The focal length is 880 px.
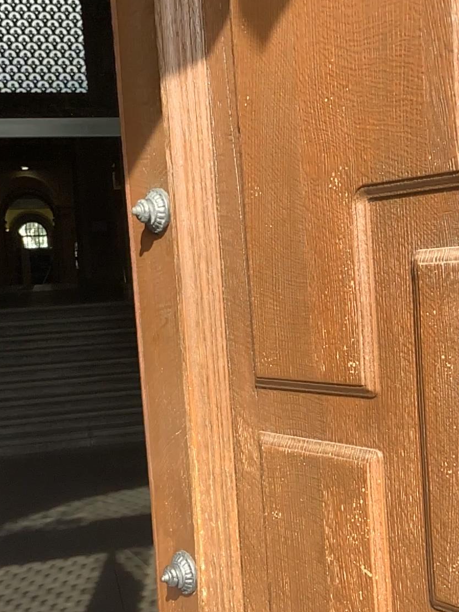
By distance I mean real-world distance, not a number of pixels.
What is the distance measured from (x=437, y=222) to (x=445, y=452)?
0.76ft

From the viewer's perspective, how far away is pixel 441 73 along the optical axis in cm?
84

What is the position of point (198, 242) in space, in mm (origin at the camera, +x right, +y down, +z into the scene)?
(-41, -83, 1166)

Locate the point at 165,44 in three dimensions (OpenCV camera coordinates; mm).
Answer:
(-84, -342, 1170)

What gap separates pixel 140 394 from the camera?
128 cm

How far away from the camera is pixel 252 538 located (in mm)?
1146

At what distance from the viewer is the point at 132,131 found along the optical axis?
1277mm

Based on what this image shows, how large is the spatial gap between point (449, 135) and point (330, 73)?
0.18 metres

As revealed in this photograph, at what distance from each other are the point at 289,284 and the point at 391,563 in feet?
1.11

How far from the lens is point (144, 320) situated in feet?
4.21

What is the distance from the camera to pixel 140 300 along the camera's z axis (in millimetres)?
1273

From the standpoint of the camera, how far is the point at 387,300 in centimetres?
93

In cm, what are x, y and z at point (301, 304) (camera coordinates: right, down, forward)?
(8, 0, 103)

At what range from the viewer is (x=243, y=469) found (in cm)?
115

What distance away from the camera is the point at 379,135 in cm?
91

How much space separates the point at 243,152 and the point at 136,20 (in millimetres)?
288

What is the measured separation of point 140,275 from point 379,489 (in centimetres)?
49
